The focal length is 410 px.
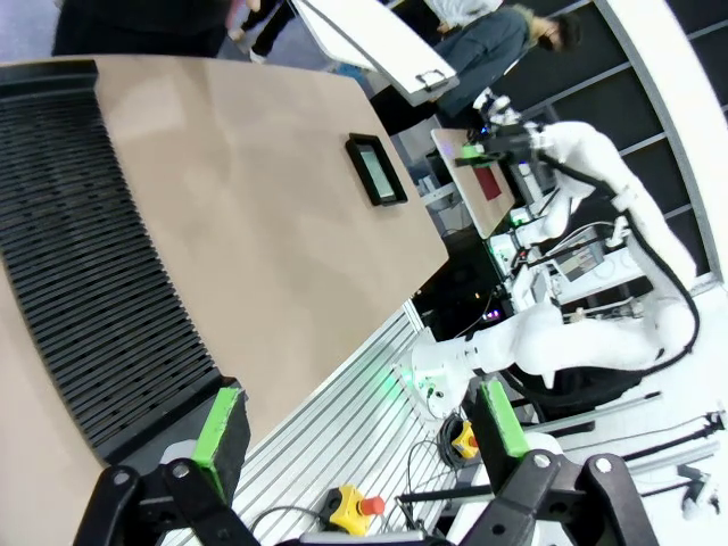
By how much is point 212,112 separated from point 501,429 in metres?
0.66

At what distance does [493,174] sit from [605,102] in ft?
8.21

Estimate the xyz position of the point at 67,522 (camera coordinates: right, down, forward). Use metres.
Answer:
(-0.272, 0.225, 0.260)

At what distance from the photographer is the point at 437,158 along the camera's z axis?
231.3 centimetres

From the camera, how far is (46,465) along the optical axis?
0.26 m

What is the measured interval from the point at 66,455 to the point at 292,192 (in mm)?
552

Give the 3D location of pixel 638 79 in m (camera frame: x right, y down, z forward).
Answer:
(3.059, -2.220, 3.456)

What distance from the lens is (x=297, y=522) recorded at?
0.64m

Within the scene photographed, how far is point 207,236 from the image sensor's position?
53.2cm

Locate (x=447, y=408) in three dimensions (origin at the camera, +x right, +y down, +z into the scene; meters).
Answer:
(0.232, 0.355, 1.076)

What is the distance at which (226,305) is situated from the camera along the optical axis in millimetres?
522

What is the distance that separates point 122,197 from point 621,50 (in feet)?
16.35

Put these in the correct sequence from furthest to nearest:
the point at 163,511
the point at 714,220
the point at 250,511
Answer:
the point at 714,220
the point at 250,511
the point at 163,511

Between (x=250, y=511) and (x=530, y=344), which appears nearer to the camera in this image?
(x=250, y=511)

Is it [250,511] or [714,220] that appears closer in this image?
[250,511]

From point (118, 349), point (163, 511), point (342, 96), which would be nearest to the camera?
point (163, 511)

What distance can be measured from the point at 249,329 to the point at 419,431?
0.65 m

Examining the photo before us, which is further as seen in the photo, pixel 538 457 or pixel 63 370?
pixel 63 370

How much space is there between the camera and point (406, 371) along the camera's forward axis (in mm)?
1028

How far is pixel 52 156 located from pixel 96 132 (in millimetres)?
72

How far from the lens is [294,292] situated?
2.071ft

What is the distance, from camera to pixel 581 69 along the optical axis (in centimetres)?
374.1

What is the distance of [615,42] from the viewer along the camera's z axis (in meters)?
3.41
